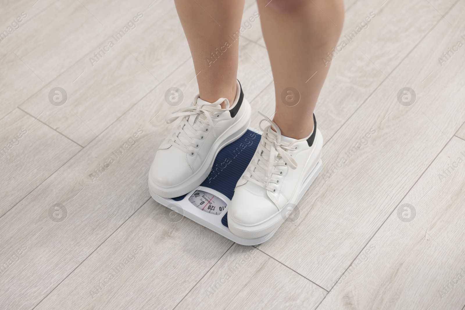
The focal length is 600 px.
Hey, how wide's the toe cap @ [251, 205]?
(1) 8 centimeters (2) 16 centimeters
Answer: 1
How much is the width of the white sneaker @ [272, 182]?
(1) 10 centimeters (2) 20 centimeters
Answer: 1
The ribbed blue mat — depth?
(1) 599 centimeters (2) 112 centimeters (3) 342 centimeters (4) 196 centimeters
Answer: 2
